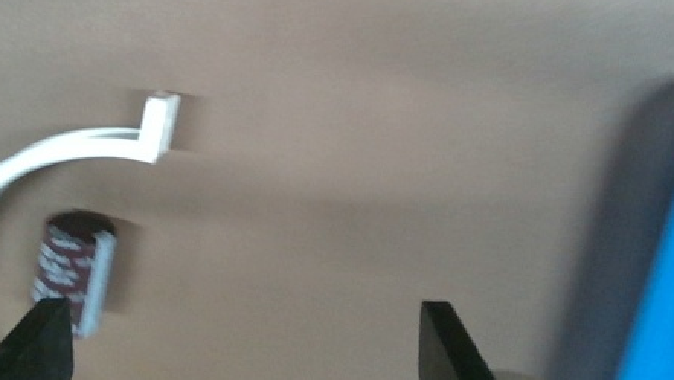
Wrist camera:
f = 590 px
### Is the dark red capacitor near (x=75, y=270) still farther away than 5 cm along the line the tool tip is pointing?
yes

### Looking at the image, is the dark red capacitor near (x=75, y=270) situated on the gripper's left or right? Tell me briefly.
Hmm, left.

